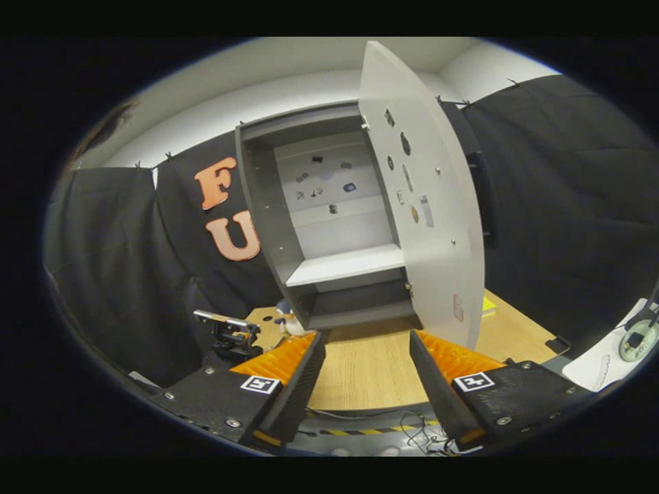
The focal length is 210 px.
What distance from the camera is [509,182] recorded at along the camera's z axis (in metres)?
0.739

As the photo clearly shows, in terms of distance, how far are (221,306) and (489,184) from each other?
184.1 centimetres

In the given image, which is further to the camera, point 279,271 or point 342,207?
point 342,207

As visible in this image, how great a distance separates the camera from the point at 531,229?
2.238 ft

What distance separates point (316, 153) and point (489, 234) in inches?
41.08

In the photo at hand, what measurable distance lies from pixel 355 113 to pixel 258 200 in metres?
0.426

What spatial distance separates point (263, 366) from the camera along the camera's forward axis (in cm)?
9.4

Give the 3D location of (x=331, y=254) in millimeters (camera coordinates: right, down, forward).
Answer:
(7, 40, 936)

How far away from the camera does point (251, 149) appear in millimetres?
560

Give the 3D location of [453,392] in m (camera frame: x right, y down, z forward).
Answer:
(0.050, 0.071, 0.053)

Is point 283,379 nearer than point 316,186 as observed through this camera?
Yes

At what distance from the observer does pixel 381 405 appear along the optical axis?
365mm

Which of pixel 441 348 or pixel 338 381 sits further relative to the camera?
pixel 338 381

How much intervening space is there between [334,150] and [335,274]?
1.939 feet

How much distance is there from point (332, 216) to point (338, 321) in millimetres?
491

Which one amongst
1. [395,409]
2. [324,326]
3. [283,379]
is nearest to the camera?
[283,379]

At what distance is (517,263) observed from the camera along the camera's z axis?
80.6 centimetres

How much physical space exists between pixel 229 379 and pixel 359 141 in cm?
94.8

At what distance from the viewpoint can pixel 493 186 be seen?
0.842 meters

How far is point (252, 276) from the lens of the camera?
1.215 m

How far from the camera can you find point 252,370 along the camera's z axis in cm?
8.8

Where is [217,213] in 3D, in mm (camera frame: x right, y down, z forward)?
(-666, -237, 1063)

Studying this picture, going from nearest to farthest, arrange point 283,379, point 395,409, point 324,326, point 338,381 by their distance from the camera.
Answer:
point 283,379 < point 395,409 < point 338,381 < point 324,326
